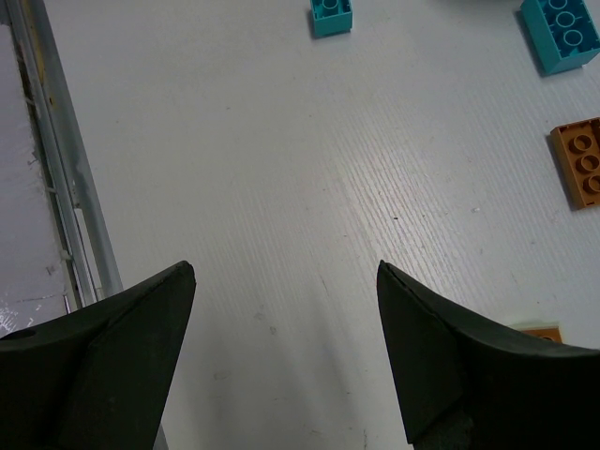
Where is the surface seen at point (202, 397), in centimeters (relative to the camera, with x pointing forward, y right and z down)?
(28.0, -7.5, 12.8)

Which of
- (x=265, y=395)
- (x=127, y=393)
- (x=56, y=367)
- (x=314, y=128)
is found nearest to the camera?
(x=56, y=367)

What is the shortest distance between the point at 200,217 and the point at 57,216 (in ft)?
0.437

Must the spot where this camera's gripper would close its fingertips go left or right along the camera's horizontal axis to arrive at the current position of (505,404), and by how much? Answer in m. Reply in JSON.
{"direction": "right", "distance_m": 0.040}

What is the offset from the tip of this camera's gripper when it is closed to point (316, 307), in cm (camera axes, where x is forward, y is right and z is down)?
(13.2, 1.9, 4.3)

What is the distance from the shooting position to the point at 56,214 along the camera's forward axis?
32.2 centimetres

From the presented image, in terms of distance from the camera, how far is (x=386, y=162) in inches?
11.58

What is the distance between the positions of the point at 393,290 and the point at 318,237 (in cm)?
16.6

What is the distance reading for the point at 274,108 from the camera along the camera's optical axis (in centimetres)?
31.3

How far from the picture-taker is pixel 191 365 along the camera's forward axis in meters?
0.285

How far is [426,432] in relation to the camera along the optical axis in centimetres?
9.3

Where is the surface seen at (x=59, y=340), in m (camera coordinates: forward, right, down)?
(0.072, -0.048, 0.022)

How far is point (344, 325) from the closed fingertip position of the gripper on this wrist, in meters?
0.145

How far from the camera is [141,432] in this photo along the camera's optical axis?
102 mm

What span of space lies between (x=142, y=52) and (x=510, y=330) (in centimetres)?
37.1

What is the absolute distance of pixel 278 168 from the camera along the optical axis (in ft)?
0.995

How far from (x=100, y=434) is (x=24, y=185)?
326mm

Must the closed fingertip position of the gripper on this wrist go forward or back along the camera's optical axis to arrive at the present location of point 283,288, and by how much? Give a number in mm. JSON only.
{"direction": "forward", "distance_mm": 137}

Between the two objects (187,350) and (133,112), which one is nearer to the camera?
(187,350)

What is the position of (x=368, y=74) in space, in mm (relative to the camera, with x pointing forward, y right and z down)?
(308, 58, -132)

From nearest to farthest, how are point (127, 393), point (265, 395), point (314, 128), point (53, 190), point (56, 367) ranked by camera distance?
point (56, 367)
point (127, 393)
point (265, 395)
point (314, 128)
point (53, 190)

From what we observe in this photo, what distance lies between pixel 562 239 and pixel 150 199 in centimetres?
32.7

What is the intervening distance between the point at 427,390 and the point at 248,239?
21.9 cm

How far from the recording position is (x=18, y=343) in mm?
69

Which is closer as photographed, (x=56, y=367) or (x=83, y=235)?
(x=56, y=367)

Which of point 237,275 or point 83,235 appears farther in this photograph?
point 83,235

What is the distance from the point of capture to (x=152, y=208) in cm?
31.0
